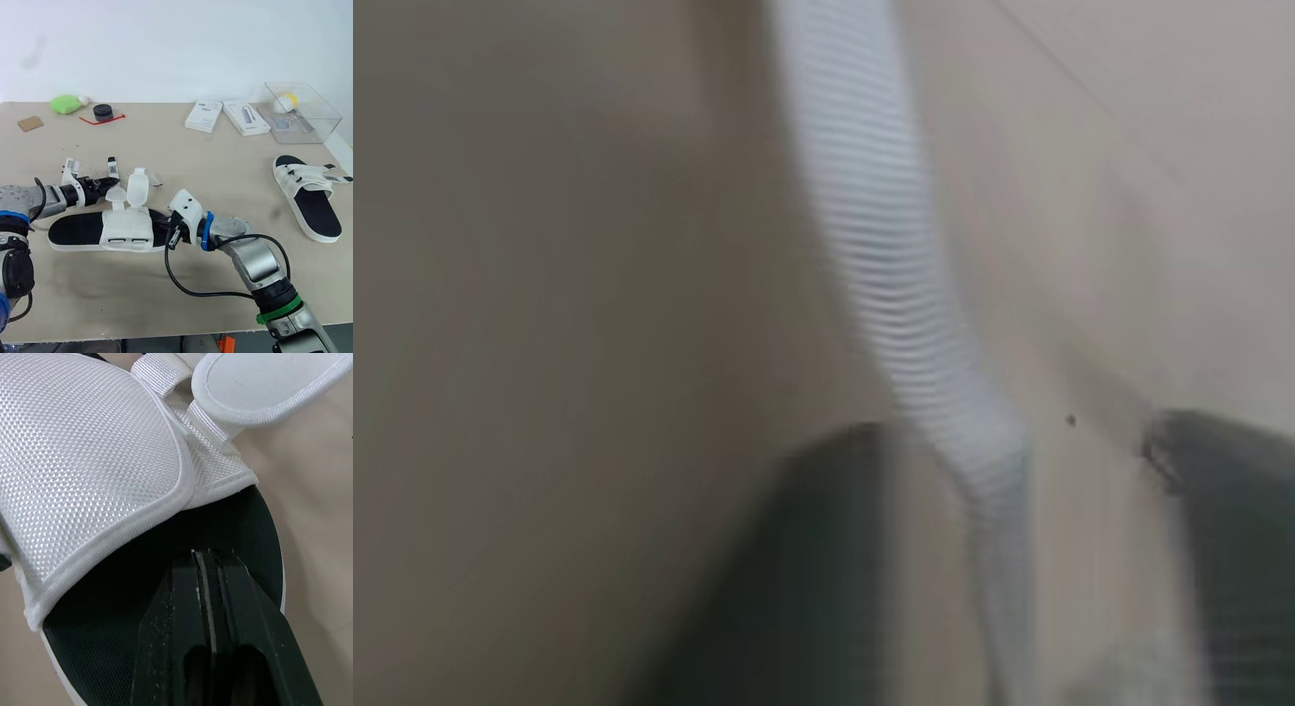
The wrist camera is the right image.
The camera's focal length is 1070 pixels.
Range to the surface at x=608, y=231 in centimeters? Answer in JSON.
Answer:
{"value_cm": 8.3}
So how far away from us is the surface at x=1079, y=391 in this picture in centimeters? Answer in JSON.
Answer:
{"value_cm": 15.0}
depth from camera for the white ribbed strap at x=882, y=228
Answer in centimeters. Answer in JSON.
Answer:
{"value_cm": 9.3}
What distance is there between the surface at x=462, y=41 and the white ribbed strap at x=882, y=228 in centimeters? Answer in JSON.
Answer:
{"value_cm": 3.5}
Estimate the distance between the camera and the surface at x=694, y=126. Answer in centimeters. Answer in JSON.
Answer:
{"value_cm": 8.8}
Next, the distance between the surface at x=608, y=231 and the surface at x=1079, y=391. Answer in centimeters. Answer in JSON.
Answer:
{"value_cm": 8.6}
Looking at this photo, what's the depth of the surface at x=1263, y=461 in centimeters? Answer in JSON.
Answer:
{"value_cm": 8.1}
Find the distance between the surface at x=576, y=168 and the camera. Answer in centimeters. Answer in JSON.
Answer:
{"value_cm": 8.4}
